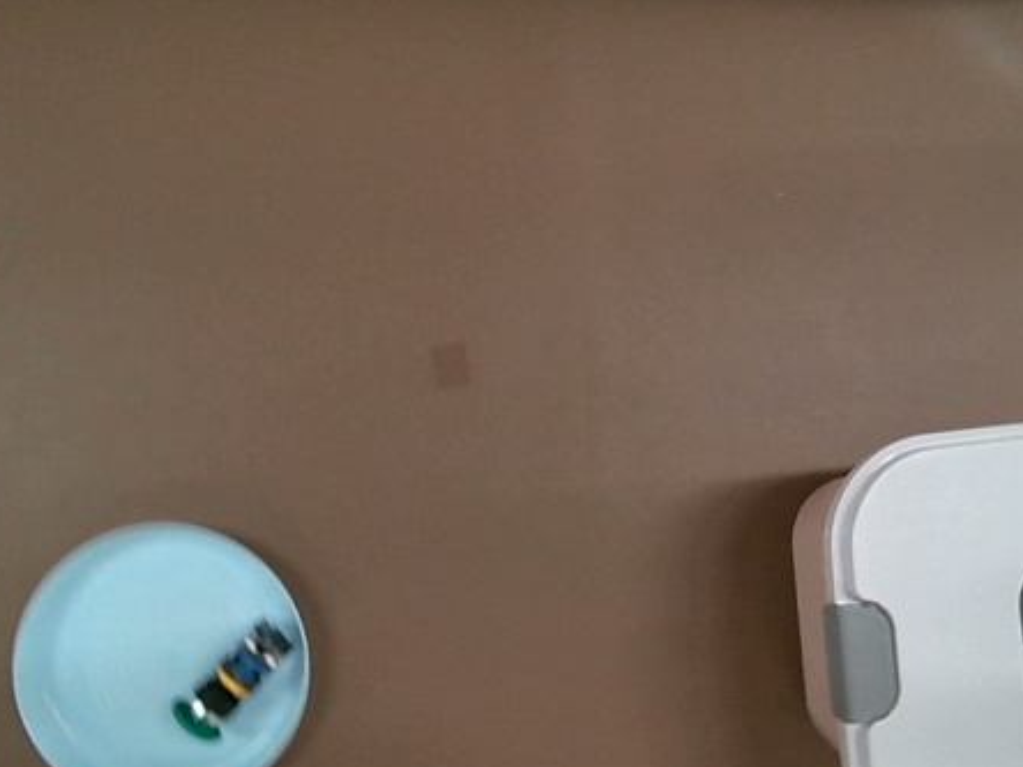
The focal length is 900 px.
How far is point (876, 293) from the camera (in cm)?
64.2
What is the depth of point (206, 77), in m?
0.595
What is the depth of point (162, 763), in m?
0.589
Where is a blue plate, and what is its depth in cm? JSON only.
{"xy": [86, 692], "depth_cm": 58.4}
